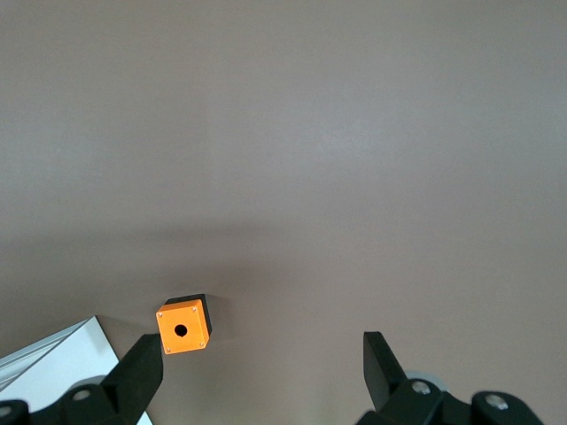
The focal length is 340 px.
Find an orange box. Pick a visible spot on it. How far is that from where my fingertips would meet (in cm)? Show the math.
Where the fingertips would meet: pixel (263, 338), depth ≈ 16.4 cm
Orange box: pixel (183, 320), depth ≈ 58.5 cm
Forward = object depth - fingertip depth = 58.5 - 16.4 = 42.1 cm
Right of the fingertips ≈ -16.3 cm
Down from the fingertips ≈ 12.4 cm
Total distance = √(forward² + right² + down²) = √(42.1² + (-16.3)² + 12.4²) = 46.8 cm
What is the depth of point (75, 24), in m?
0.582
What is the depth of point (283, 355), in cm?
66.1
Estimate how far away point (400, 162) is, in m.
0.616
